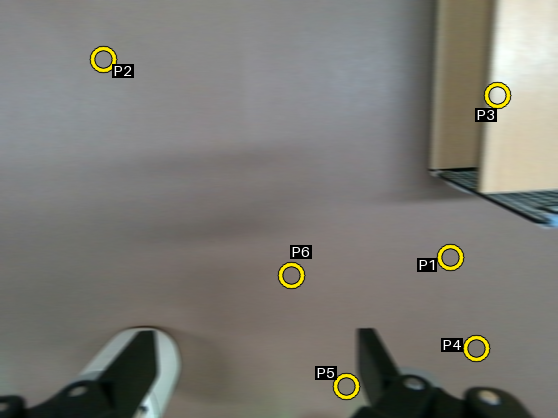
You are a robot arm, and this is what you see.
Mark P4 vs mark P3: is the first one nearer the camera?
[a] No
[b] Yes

a

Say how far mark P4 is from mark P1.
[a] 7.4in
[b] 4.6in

a

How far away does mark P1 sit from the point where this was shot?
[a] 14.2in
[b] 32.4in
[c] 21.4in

c

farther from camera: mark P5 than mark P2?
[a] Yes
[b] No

a

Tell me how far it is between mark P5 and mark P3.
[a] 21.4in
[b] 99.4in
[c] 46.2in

a

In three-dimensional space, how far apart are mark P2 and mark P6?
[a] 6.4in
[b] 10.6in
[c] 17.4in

c

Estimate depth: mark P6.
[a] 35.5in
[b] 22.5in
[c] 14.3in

b

